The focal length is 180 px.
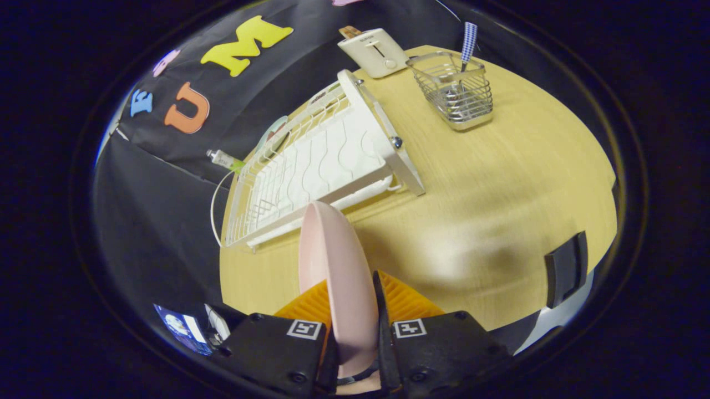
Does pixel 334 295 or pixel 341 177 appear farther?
pixel 341 177

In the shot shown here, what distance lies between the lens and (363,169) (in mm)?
257

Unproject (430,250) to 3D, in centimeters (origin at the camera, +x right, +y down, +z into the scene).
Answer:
(7.6, 5.6, 17.7)

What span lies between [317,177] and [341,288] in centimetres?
26.3

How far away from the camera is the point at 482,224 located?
153mm

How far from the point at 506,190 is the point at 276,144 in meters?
0.585

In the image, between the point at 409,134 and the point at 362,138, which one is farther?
the point at 362,138

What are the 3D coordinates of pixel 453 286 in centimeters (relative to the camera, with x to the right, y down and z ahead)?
(9.7, 9.7, 14.8)

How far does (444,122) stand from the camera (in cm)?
21.1

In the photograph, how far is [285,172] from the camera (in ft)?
1.281

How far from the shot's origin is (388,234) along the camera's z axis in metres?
0.212

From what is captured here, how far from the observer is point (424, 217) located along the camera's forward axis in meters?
0.194

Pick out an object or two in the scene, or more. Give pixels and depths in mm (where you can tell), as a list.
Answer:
- small tube (224, 160): 502 mm
- white wire dish rack (316, 160)
- white toaster (373, 51)
- wire basket (457, 94)
- pink plate (331, 260)
- spoon (467, 47)

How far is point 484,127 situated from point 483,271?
20.5 centimetres

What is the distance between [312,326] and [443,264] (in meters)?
0.149

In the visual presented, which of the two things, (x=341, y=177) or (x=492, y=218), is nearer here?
(x=492, y=218)

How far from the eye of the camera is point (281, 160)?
1.407 ft

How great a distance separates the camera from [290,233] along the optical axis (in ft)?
1.017
